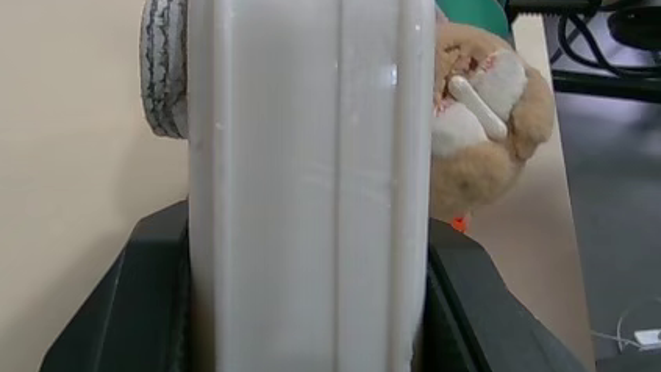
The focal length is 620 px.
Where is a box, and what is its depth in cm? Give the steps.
Location: (313, 197)
Opposite edges: (189, 240), (427, 240)
Apparent size = 427 - 189 = 238 px
True size: about 2.6 cm
Depth = focal length * true size / apparent size = 620 * 2.6 / 238 = 6.8 cm
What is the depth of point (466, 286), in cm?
6.7
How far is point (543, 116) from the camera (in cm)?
21.7
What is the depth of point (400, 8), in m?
0.067
